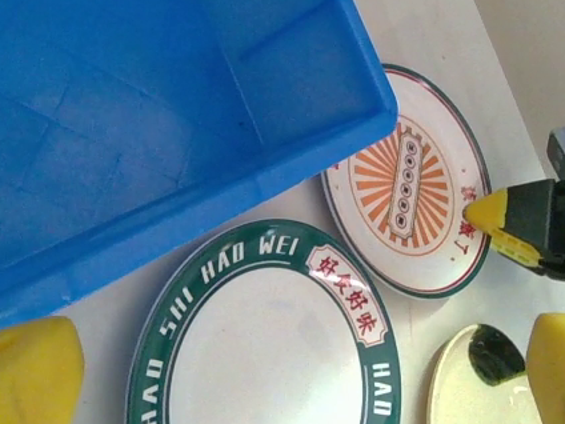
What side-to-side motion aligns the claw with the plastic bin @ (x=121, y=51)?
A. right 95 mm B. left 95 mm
B
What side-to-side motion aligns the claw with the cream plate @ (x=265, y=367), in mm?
Left 19 mm.
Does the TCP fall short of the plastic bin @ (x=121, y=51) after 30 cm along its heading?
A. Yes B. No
B
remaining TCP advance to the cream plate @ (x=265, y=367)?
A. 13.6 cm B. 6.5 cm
A
